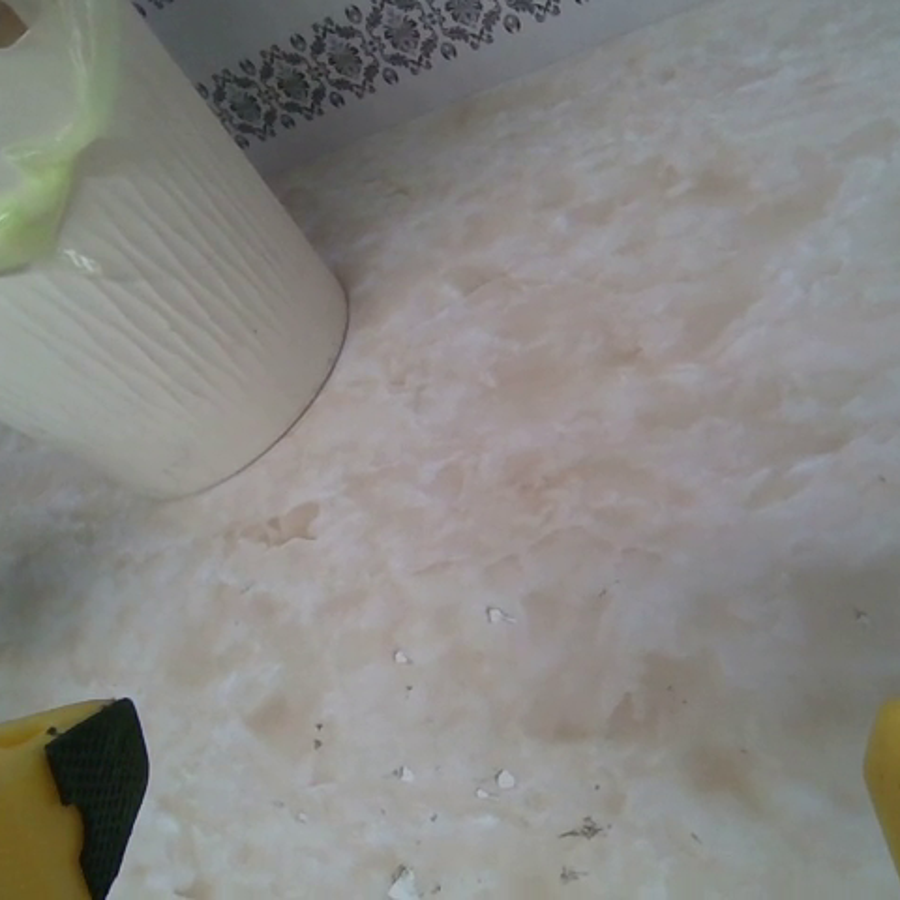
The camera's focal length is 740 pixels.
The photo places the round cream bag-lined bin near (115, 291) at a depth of 380 mm.
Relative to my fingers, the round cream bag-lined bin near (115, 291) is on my left.
